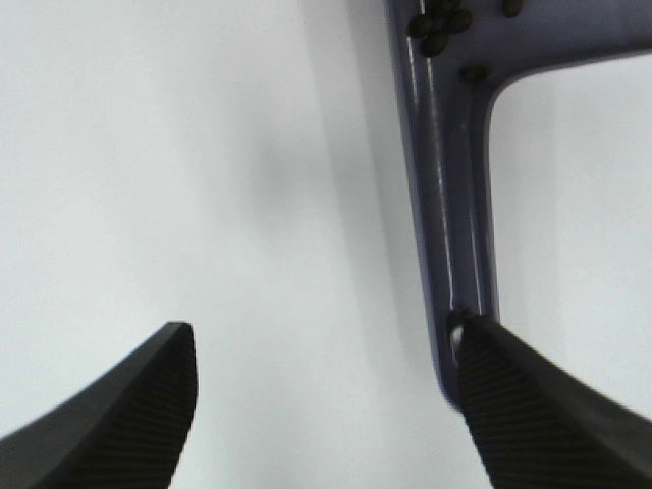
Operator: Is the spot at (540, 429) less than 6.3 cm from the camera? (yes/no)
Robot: no
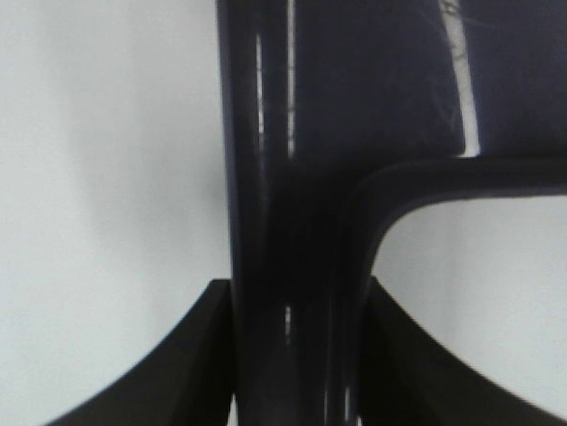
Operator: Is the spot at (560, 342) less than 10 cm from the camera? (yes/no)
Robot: no
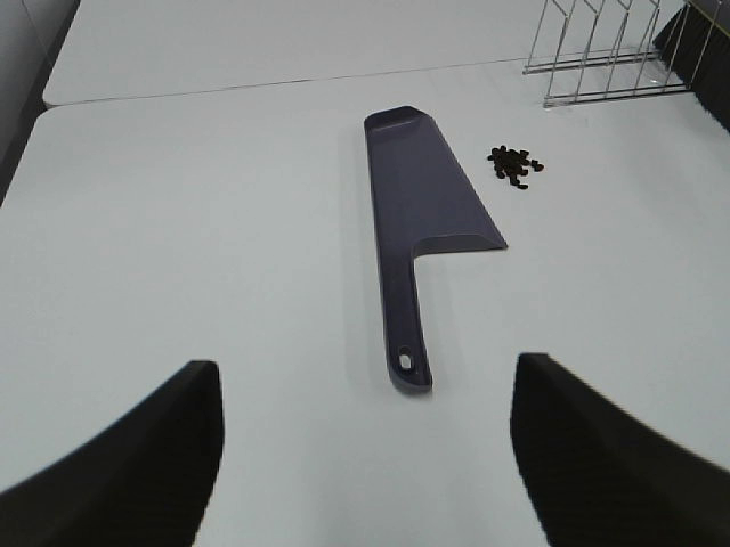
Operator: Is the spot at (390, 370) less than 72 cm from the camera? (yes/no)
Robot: yes
